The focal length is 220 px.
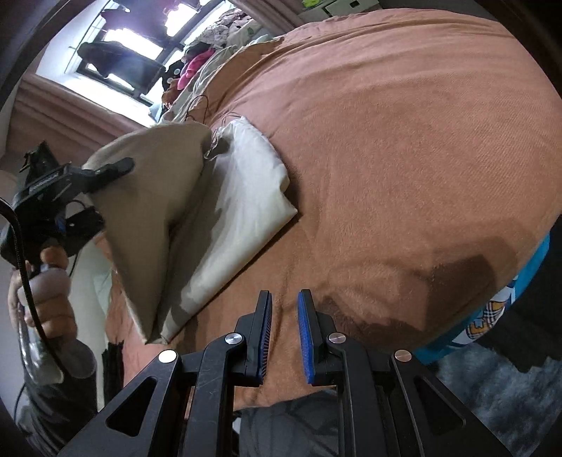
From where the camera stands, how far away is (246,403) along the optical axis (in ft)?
0.536

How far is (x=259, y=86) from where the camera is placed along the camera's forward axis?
44.3cm

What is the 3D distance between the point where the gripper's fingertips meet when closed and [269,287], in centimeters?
5.3

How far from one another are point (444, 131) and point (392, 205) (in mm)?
70

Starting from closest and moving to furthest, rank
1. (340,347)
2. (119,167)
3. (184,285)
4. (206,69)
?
(340,347), (119,167), (184,285), (206,69)

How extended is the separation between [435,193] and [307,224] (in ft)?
0.333

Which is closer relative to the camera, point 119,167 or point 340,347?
point 340,347

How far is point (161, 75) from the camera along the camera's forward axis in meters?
1.436

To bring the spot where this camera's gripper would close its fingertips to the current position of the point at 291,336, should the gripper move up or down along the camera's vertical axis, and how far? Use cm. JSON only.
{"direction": "down", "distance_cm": 3.4}

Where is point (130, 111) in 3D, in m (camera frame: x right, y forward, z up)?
(-1.635, 1.588, 1.400)

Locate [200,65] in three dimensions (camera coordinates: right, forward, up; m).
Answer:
(-0.626, 1.158, 1.347)

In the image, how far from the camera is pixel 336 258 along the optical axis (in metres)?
0.145

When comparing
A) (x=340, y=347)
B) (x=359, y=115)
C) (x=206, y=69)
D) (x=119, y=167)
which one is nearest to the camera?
(x=340, y=347)

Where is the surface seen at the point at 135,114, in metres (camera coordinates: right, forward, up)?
(-1.588, 1.630, 1.380)

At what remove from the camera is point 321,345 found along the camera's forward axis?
75 mm

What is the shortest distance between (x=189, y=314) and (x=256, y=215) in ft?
0.472

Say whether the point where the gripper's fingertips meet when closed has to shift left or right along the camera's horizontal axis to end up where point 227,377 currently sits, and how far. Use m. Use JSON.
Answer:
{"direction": "left", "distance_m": 0.019}

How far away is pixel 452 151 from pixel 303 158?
14.6 cm

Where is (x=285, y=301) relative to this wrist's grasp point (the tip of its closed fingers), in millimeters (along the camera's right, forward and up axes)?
(1, 36, -9)

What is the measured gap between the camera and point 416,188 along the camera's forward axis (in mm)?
115

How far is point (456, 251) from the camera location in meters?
0.087

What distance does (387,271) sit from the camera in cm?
11.5

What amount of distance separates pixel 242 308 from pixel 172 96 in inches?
80.45

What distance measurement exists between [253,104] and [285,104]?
0.159m

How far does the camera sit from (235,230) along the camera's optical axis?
202 mm

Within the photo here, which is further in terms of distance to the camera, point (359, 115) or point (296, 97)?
point (296, 97)

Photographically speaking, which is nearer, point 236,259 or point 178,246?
point 236,259
